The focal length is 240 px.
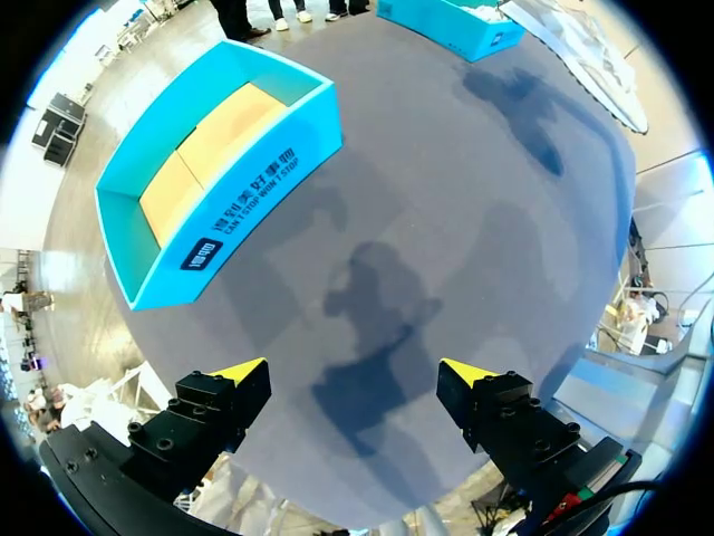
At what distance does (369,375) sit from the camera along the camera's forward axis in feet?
1.08

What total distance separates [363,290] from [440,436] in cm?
29.6

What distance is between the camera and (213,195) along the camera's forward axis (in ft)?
0.68

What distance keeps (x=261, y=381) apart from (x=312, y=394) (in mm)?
274

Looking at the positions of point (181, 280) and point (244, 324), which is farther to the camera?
point (244, 324)

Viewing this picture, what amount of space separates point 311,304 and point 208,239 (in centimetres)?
17.0

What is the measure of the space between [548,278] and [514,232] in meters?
0.11

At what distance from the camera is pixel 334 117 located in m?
0.25

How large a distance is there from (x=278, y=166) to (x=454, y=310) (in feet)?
1.03

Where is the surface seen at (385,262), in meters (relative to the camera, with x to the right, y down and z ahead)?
(0.043, -0.015, 0.332)

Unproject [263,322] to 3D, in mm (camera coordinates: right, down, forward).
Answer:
(-138, 74, 335)

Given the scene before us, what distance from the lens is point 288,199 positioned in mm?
336

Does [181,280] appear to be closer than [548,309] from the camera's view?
Yes

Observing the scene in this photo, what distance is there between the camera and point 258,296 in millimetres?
335

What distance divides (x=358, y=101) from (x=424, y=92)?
0.13 metres

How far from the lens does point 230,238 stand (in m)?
0.30

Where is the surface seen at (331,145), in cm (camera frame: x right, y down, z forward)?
(-3.4, -18.9, 31.2)

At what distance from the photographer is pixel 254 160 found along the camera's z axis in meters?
0.22

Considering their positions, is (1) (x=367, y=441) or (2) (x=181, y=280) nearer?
(2) (x=181, y=280)

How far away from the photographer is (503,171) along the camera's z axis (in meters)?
0.33

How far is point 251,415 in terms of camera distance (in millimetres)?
82
